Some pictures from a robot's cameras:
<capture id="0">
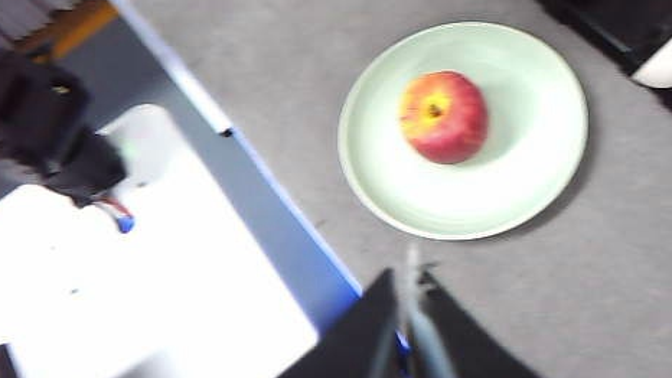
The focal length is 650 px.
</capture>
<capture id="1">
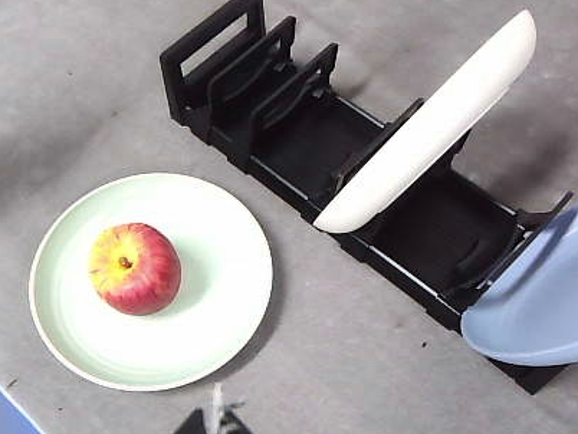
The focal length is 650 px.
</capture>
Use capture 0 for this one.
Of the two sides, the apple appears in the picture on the right.
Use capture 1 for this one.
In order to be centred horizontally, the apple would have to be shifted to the right.
